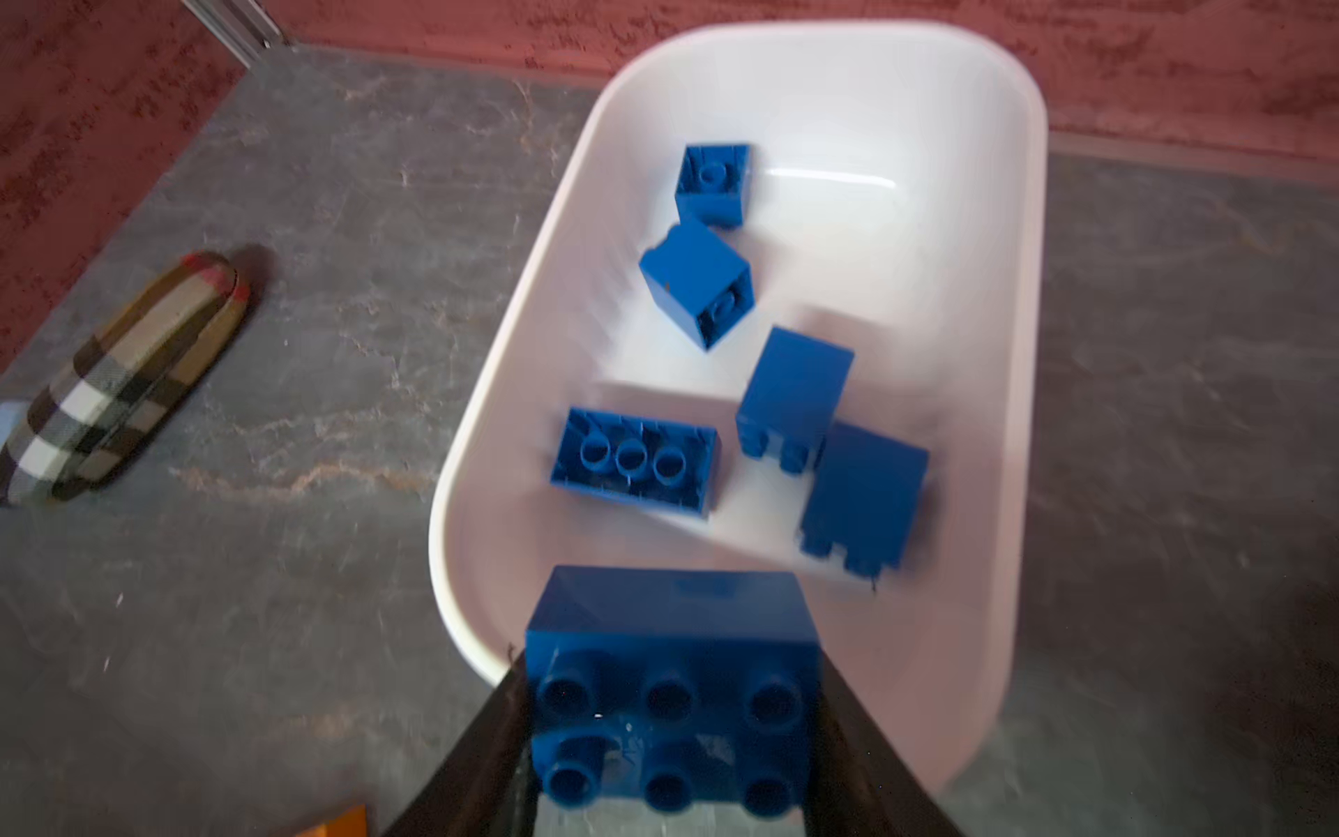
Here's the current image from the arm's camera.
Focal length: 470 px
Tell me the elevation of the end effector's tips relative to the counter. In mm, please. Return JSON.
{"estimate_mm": 96}
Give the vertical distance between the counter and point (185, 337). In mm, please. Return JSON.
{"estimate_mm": 24}
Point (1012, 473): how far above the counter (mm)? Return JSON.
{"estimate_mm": 67}
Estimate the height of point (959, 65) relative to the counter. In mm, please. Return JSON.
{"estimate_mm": 63}
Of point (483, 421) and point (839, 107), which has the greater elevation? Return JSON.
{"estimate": "point (483, 421)"}
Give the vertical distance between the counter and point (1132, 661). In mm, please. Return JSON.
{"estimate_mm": 0}
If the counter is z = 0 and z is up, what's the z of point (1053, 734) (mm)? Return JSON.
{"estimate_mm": 0}
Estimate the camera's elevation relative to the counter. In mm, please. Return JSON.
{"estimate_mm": 200}
